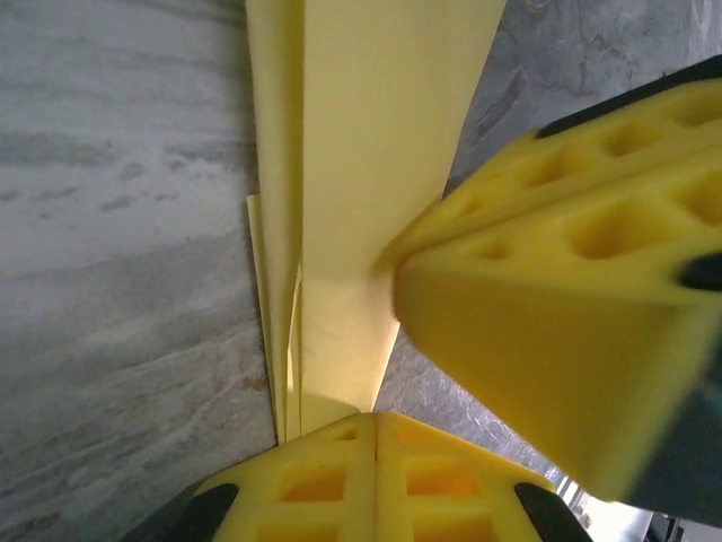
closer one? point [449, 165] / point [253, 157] Point [253, 157]
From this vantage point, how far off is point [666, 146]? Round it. 6 centimetres
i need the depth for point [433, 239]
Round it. 7 centimetres
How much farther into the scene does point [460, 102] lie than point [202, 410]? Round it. 3 centimetres
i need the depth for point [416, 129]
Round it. 8 centimetres
